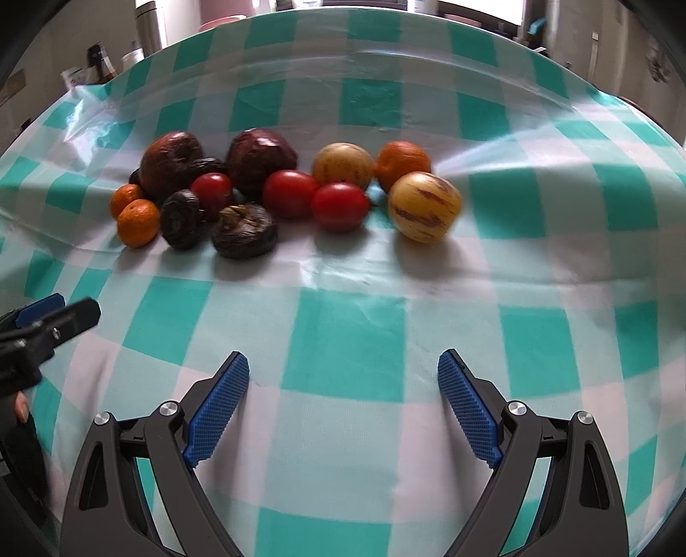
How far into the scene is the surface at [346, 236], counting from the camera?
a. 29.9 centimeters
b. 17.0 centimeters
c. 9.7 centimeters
b
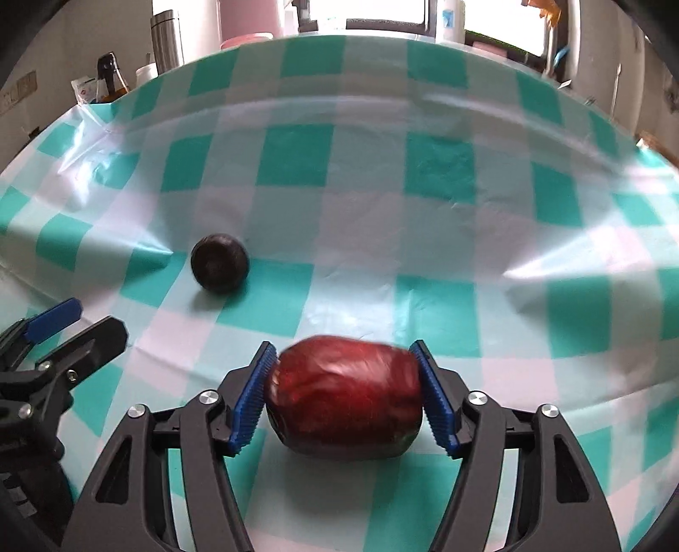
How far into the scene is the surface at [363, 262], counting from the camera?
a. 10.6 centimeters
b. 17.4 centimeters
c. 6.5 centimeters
b
